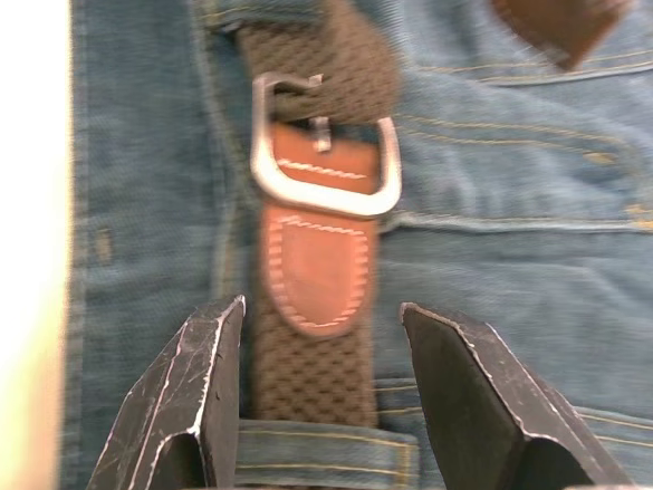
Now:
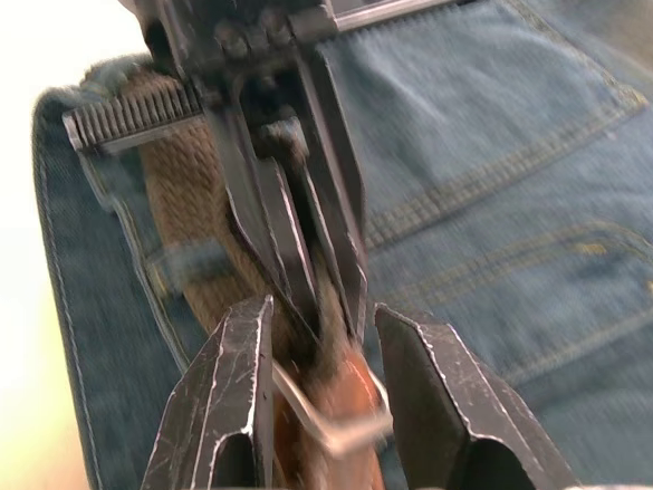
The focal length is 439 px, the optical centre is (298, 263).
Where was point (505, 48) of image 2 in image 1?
out of view
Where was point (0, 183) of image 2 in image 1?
out of view
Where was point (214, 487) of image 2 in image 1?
on the gripper
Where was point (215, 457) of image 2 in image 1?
on the gripper
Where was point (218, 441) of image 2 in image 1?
on the gripper
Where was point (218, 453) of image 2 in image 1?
on the gripper
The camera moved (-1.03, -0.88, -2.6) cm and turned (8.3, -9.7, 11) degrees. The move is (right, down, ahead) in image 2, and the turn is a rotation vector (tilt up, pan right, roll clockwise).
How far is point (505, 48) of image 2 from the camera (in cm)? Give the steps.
In image 1: out of view, so can't triangulate
Estimated depth ≈ 22.3 cm
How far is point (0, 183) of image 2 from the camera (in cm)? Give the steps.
In image 1: out of view, so can't triangulate
Estimated depth ≈ 17.5 cm
